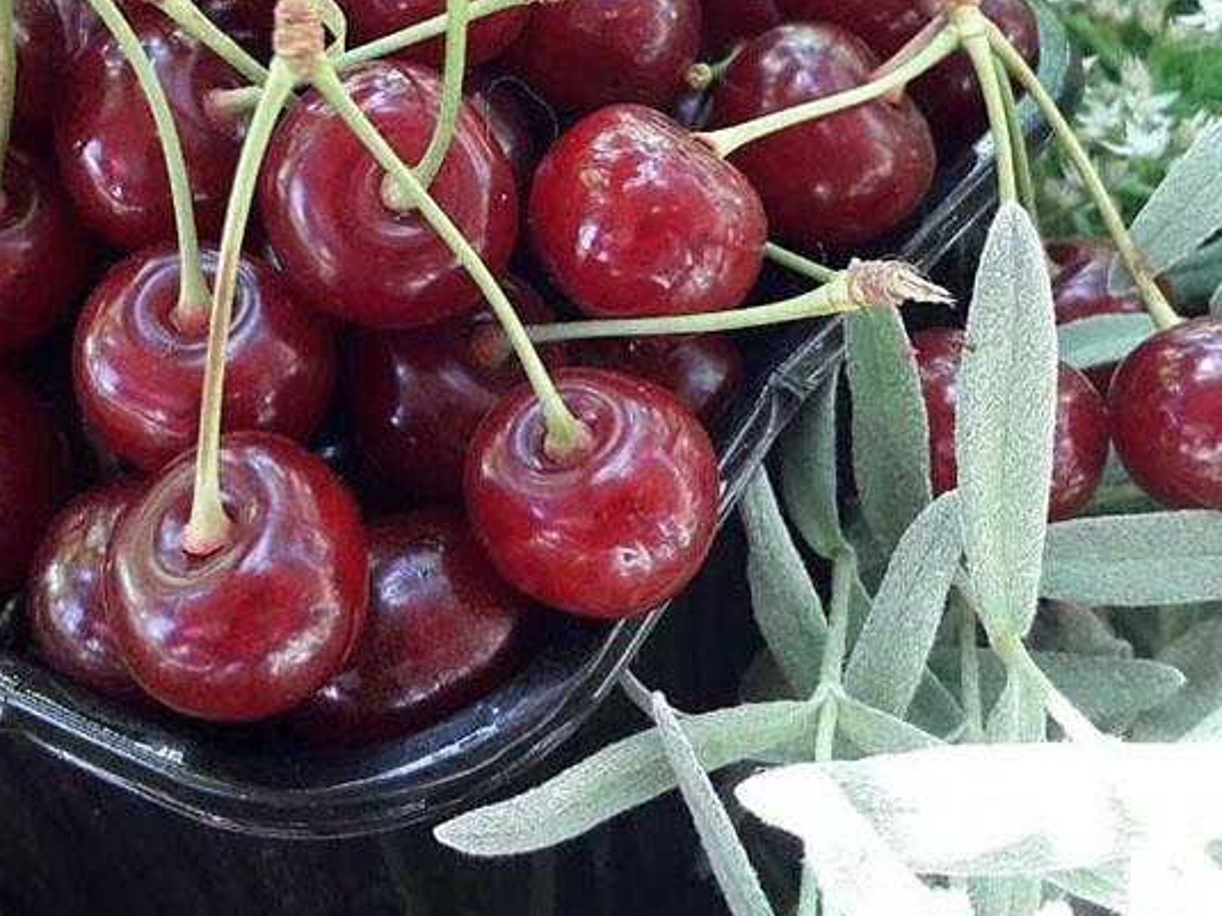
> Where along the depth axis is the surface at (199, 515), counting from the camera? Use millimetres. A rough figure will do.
243mm.
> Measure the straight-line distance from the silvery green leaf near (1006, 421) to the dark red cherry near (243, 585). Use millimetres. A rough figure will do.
71mm.
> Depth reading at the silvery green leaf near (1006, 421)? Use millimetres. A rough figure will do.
261mm.
